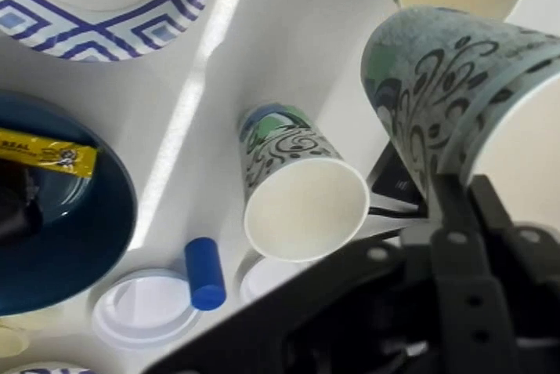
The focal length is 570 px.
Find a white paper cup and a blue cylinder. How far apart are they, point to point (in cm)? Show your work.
White paper cup: pixel (306, 189), depth ≈ 39.7 cm
Blue cylinder: pixel (202, 259), depth ≈ 49.6 cm
Offset in the image plane ≈ 12.1 cm
Depth offset = 49.6 - 39.7 = 9.9 cm
Total distance = √(offset in the image plane² + depth offset²) = √(12.1² + 9.9²) = 15.6 cm
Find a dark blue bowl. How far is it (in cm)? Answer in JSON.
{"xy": [14, 279], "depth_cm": 42.2}
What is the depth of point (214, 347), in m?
0.092
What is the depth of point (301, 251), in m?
0.412
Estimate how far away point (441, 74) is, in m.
0.191
